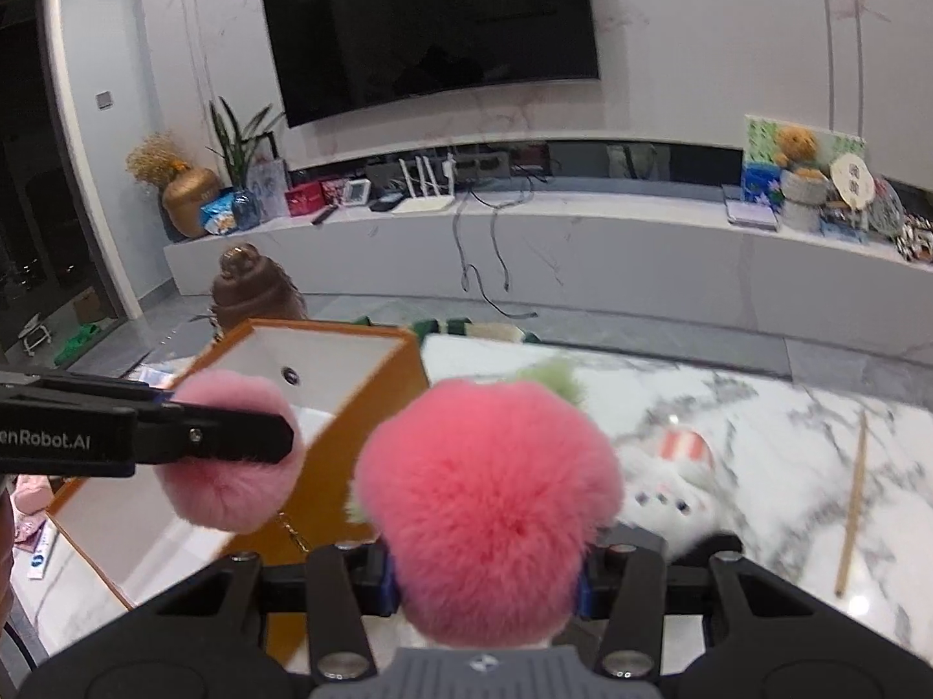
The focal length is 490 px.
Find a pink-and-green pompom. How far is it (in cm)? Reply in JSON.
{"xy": [488, 492], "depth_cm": 9.7}
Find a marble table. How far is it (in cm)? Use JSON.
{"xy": [785, 492], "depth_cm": 34.7}
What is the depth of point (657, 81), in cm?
112.4
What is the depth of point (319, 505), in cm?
30.5
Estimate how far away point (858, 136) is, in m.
0.937
